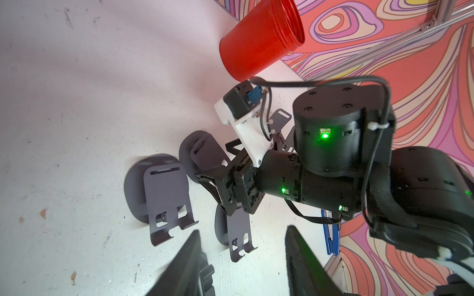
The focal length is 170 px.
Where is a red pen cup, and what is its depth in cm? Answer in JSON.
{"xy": [267, 35], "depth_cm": 30.9}
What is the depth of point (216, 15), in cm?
39.4
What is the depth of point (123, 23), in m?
0.234
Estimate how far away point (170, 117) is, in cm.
25.9
